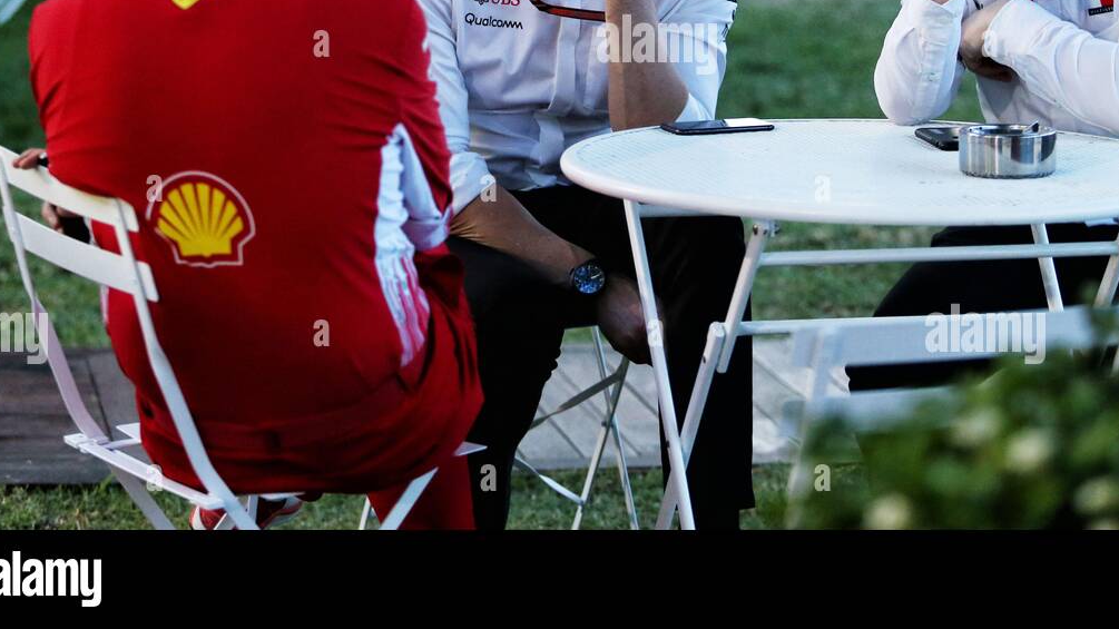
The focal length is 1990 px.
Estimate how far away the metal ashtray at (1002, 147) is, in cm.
327.7
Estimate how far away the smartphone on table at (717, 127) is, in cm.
372.7
